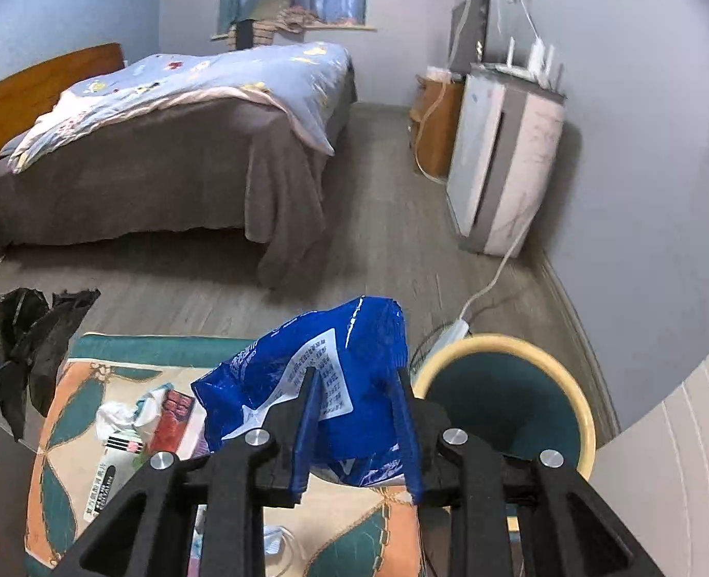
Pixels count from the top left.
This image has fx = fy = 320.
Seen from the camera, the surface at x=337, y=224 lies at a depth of 1.083 m.
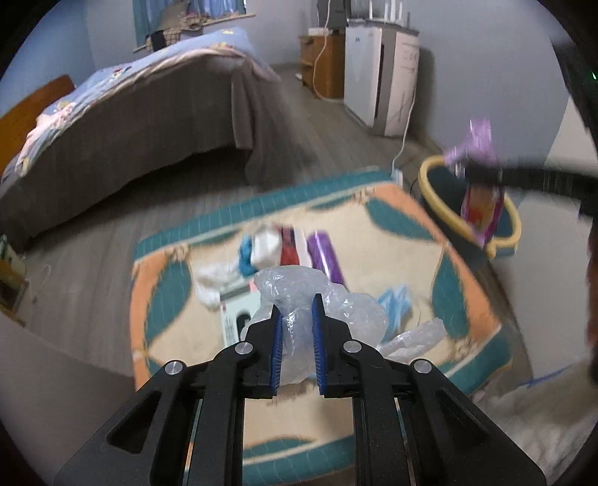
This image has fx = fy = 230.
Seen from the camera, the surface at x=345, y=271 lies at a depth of 0.310 m.
